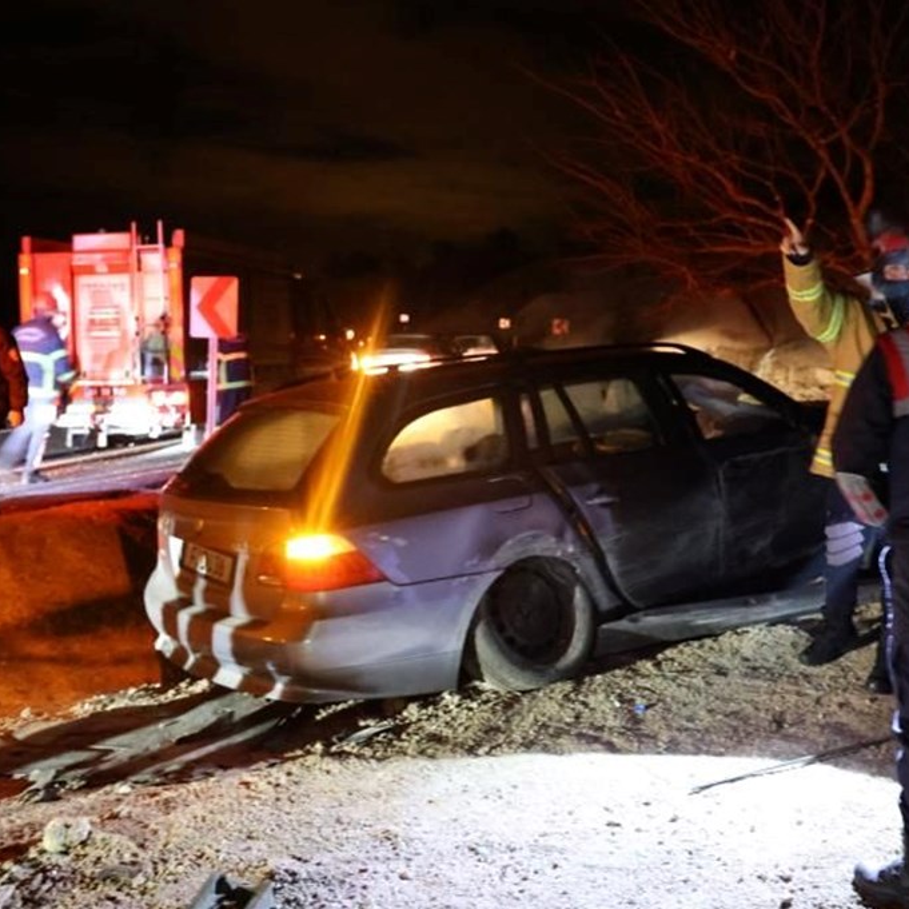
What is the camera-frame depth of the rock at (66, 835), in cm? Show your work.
Edge pixels: (41, 835), (91, 835)
True size across the line of sight ≈ 15.2 cm
Size in the image = 91 - 41 = 50 px
Focal length ≈ 1230 px
Distance from the camera = focal length × true size / size in the image = 1230 × 15.2 / 50 = 373.9 cm
